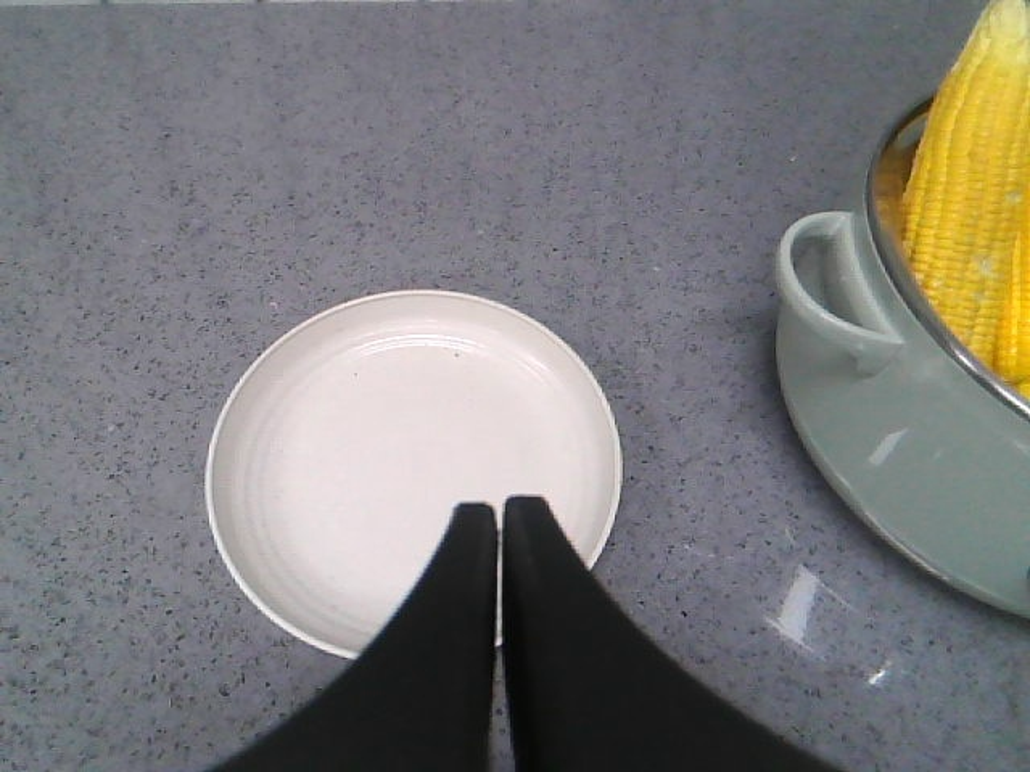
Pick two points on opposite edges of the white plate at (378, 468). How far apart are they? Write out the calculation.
True size ≈ 19.4 cm
Edge pixels: (215, 531), (598, 385)
Size in pixels = √((598 − 215)² + (531 − 385)²) = 410 px
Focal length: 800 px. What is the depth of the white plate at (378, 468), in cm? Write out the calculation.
Depth = focal length × true size ÷ size in pixels = 800 × 19.4 ÷ 410 = 37.9 cm
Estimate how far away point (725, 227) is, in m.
0.512
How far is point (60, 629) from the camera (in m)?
0.360
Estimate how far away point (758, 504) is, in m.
0.404
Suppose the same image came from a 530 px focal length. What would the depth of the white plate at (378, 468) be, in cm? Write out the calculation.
Depth = focal length × true size ÷ size in pixels = 530 × 19.4 ÷ 410 = 25.1 cm
